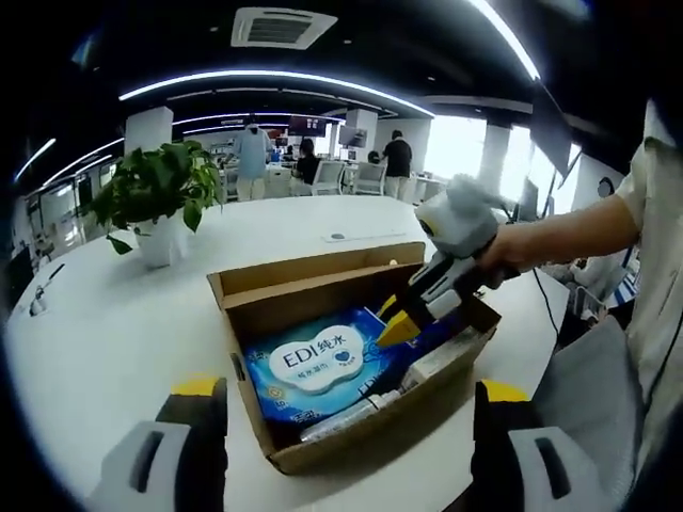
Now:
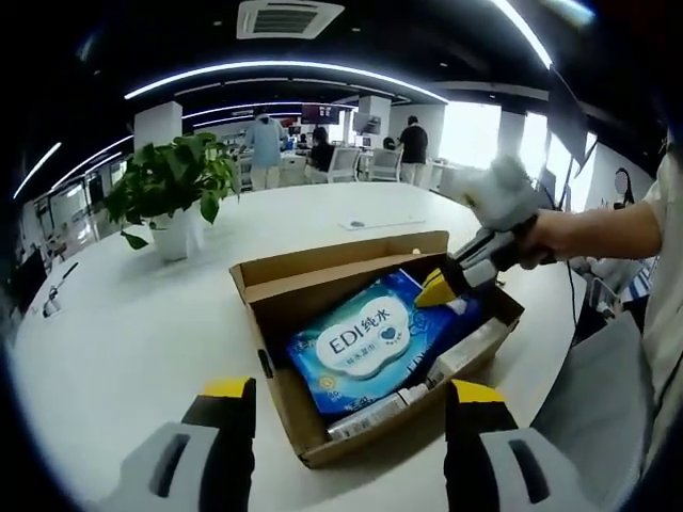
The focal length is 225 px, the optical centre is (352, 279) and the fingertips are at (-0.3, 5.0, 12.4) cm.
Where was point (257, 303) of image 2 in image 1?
[233, 309]
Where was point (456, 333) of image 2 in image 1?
[425, 344]
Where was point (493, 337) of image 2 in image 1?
[467, 346]
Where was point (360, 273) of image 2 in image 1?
[337, 282]
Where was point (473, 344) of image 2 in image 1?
[445, 353]
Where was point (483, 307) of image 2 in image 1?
[459, 317]
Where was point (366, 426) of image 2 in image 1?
[338, 429]
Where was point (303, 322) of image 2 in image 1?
[279, 330]
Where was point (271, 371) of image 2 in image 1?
[243, 374]
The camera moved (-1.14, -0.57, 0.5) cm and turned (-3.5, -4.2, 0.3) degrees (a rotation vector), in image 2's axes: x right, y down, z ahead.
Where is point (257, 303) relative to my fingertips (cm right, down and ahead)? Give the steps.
Same point in image 1: (233, 309)
Lens distortion: too large to triangulate
Depth: about 20.9 cm
Right of the camera: about -9.4 cm
Down from the camera: about 2.4 cm
From the fingertips = (right, down, depth) - fingertips = (-9.4, 2.4, 20.9) - (-0.3, 5.0, 12.4) = (-9.1, -2.6, 8.5) cm
Would the fingertips close on that exact spot? no
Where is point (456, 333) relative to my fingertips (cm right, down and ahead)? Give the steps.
Same point in image 1: (425, 344)
Lens distortion: small
Corrected for the turn = (425, 344) rotated by (3.5, 4.2, -0.3) degrees = (443, 330)
Disparity in x = 443 - 456 = -13 px
Pixels from centre = 443 - 352 = 91 px
Depth = (focal length * move right - pixels from centre * move ahead) / disparity = (225 * (-1.14) - 91 * 0.5) / (-13) = (-256.5 - 45.5) / (-13) = -302 / (-13) = 23.2 cm
Right of the camera: about 11.8 cm
Down from the camera: about 6.2 cm
From the fingertips = (right, down, depth) - fingertips = (11.8, 6.2, 23.2) - (-0.3, 5.0, 12.4) = (12.1, 1.2, 10.8) cm
Would the fingertips close on that exact spot? no
